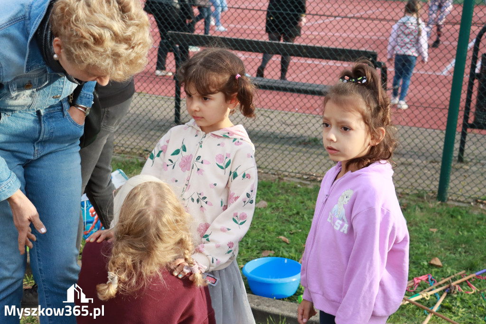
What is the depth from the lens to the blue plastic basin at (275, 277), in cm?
297.5
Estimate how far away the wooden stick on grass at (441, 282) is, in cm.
308.9
